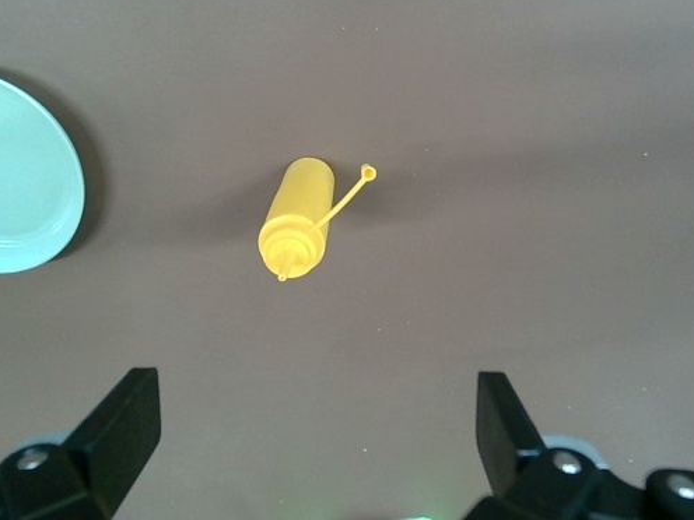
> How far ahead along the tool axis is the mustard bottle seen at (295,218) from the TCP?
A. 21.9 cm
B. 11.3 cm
A
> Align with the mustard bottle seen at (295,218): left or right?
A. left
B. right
A
